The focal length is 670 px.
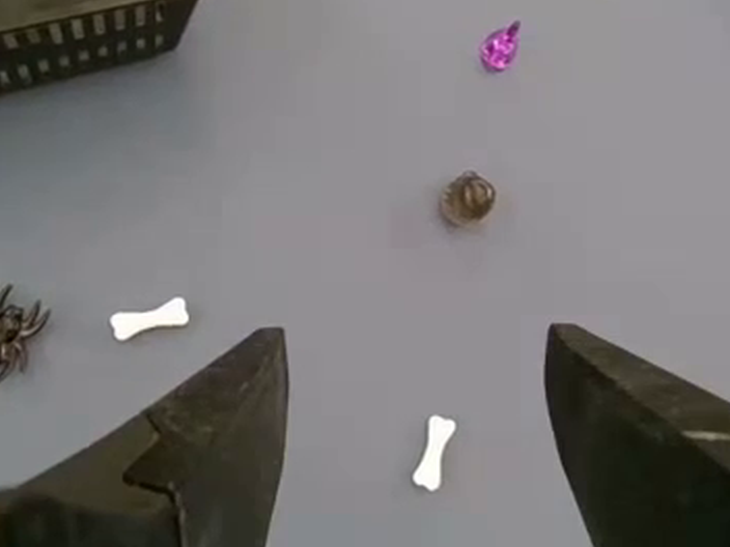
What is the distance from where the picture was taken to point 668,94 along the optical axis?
0.320 meters

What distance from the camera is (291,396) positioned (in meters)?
0.235

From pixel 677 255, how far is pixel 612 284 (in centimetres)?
3.6

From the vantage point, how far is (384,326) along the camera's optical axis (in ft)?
0.823

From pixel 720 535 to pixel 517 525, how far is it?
188mm

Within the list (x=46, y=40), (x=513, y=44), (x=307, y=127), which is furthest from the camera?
(x=513, y=44)

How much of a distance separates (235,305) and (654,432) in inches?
7.17

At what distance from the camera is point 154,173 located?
0.812 feet

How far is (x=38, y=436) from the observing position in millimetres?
212

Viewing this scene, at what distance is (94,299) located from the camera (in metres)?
0.229

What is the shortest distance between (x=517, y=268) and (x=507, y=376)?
0.044 meters

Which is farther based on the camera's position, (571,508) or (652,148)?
(652,148)

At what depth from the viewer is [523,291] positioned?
270mm

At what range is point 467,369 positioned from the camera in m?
0.254

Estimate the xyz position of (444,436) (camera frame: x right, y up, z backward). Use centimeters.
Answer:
(2.8, -5.7, -24.2)

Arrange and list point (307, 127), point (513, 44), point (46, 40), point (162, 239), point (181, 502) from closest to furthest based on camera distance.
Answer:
1. point (181, 502)
2. point (46, 40)
3. point (162, 239)
4. point (307, 127)
5. point (513, 44)

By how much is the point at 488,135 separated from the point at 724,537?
0.784ft

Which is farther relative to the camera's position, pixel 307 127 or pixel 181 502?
pixel 307 127

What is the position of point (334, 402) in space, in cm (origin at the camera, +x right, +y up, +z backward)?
(-1.1, -4.5, -23.8)

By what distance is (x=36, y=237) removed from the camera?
23.0cm

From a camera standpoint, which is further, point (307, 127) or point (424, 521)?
point (307, 127)

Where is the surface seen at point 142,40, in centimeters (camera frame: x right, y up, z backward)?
(-8.0, 8.4, -24.0)

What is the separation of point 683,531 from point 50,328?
8.05 inches
